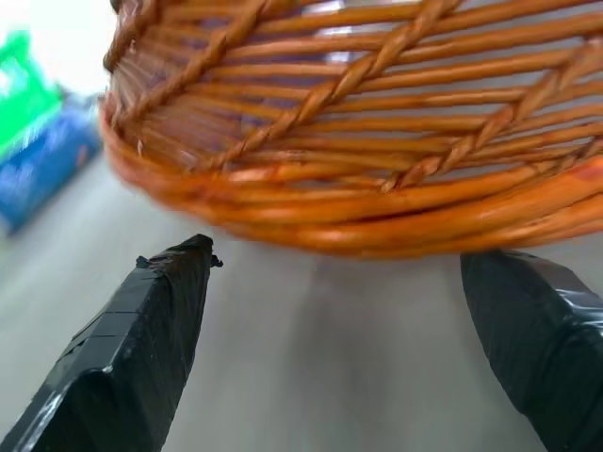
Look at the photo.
The camera's distance to the spot at pixel (x=432, y=47) comes out to 7.3 cm.
Along the camera's viewing axis, the spot at pixel (x=362, y=345) is 9.9 cm out.
The spot at pixel (x=298, y=58) sits 8.1 cm from the camera.
The scene depth at the spot at pixel (x=573, y=424) is 6.0 cm.
